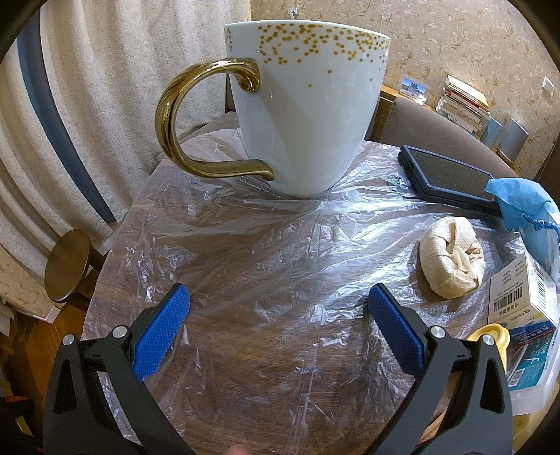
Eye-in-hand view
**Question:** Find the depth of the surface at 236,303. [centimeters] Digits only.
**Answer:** 11

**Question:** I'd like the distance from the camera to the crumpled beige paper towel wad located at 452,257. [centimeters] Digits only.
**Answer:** 10

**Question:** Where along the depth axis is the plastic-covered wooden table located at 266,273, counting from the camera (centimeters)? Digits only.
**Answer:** 12

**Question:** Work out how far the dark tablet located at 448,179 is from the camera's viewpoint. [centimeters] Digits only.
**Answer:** 15

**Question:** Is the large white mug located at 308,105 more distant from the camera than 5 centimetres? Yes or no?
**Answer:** Yes.

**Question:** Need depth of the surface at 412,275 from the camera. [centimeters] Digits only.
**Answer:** 11

